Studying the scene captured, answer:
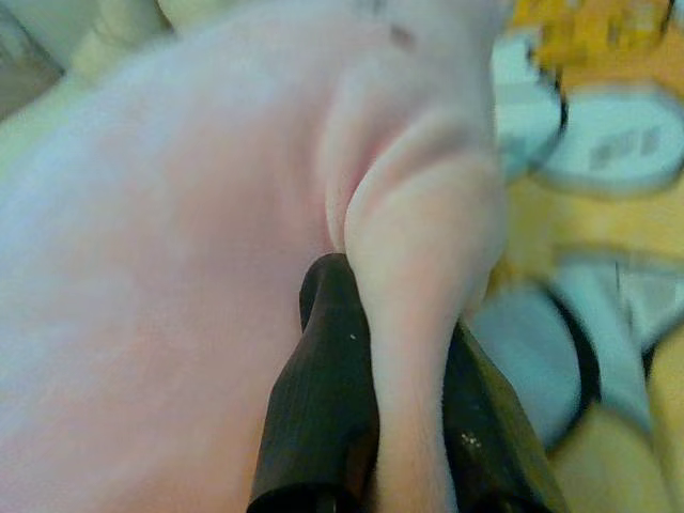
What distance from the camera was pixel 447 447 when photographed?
0.190ft

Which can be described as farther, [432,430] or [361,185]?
[361,185]

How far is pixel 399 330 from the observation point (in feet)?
0.208

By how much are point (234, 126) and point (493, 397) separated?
9.5cm

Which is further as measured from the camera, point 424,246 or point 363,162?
point 363,162

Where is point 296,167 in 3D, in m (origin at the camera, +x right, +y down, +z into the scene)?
(-0.011, -0.023, 0.113)

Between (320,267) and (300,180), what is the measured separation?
33 millimetres

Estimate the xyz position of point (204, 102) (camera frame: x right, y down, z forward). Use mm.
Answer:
(-38, -44, 125)

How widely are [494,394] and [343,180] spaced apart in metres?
0.062

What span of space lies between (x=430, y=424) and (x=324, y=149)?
0.076 m

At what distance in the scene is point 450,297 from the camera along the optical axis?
68mm

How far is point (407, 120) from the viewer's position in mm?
109

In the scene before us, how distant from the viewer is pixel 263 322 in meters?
0.096

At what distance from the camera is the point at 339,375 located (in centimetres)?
5.9

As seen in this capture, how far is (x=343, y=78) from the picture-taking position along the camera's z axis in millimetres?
125

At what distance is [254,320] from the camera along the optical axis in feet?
0.318

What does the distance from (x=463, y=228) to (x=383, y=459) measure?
0.135 ft

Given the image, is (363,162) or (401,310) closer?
(401,310)

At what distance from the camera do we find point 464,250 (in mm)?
75

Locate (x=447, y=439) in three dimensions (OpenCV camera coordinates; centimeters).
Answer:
(1.4, 2.4, 5.8)
